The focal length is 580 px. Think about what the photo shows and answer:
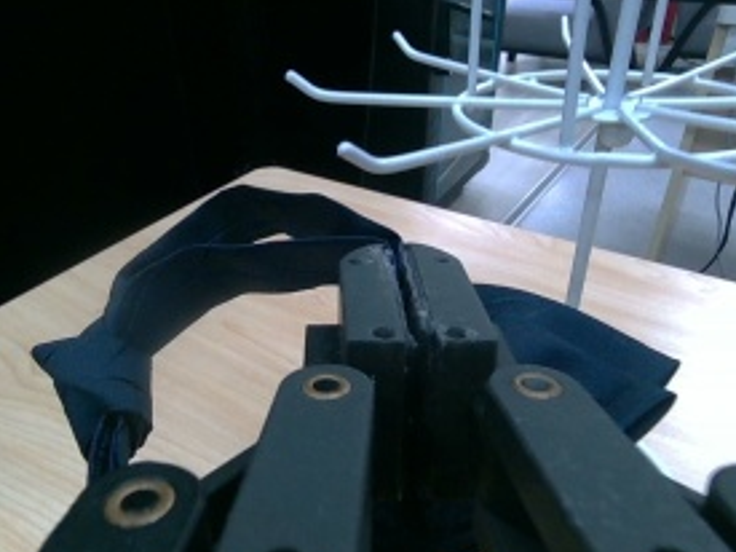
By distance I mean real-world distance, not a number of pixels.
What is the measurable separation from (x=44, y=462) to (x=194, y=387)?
9.1 centimetres

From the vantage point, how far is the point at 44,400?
35.5cm

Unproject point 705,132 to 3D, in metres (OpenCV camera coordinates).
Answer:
(0.769, -0.327, 1.338)

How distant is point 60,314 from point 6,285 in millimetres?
793

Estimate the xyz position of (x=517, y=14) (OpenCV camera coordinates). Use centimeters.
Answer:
(65.9, -115.1, 255.4)

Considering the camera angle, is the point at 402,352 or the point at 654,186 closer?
the point at 402,352

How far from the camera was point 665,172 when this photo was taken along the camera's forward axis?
2224mm

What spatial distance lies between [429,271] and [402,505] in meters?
0.04

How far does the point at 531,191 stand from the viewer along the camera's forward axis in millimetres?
2087

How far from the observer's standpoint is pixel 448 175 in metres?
1.91

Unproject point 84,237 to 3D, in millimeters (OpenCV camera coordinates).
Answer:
(-597, -82, 1202)

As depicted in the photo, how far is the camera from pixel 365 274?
3.97 inches

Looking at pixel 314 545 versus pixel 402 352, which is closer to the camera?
pixel 314 545

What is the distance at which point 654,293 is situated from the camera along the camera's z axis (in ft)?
1.48

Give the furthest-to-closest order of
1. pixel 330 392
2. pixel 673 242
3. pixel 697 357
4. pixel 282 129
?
pixel 673 242, pixel 282 129, pixel 697 357, pixel 330 392

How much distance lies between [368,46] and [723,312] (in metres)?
1.07

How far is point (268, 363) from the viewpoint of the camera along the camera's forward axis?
15.11 inches

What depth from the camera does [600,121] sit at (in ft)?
0.59

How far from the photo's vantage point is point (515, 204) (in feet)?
6.60

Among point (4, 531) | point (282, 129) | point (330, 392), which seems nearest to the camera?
point (330, 392)

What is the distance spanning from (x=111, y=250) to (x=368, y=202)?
244 mm

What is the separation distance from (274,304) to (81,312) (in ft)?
0.48

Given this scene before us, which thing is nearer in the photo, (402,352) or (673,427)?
(402,352)
